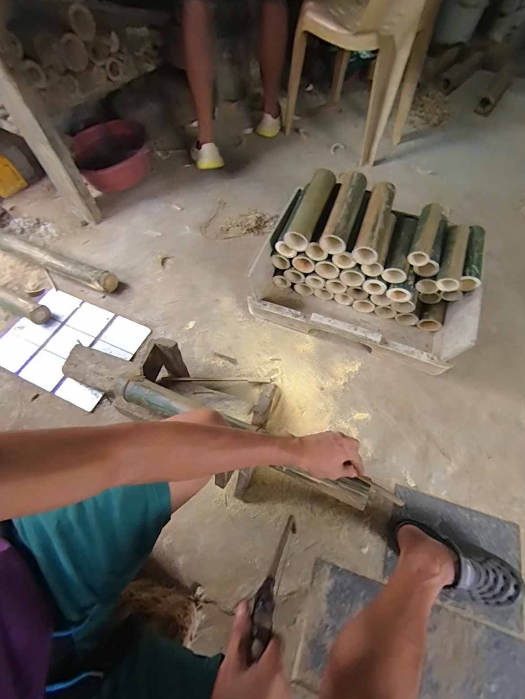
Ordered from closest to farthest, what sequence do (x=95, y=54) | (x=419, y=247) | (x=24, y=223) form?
1. (x=419, y=247)
2. (x=95, y=54)
3. (x=24, y=223)

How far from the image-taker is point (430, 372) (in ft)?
2.795

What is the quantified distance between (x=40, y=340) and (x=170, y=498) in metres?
0.848

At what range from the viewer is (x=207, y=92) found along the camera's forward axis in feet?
3.351

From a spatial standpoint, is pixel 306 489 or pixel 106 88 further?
pixel 106 88

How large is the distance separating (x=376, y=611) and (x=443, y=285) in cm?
71.0

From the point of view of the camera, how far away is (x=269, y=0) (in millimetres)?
948

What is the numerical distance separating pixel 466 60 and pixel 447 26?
385mm

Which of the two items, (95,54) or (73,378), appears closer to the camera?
(73,378)

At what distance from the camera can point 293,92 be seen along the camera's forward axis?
1191 mm

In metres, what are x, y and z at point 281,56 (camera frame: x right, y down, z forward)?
(0.072, -1.131, 1.148)

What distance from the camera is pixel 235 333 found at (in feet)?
3.134

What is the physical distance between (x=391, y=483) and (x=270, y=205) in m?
1.042

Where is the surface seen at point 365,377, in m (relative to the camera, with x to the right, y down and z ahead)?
(0.301, 0.083, 0.881)

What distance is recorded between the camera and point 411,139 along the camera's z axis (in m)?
1.330

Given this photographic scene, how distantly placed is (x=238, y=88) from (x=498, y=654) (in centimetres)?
212.0

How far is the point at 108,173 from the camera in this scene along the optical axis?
1103mm

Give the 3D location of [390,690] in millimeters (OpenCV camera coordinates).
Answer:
(174, 463, 410)

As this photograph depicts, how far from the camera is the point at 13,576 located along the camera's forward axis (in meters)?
0.359

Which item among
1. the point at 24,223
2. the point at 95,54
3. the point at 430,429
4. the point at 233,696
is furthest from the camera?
the point at 24,223

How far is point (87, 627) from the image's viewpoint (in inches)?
14.77

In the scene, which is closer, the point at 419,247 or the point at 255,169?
the point at 419,247

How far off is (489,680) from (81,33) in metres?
1.994
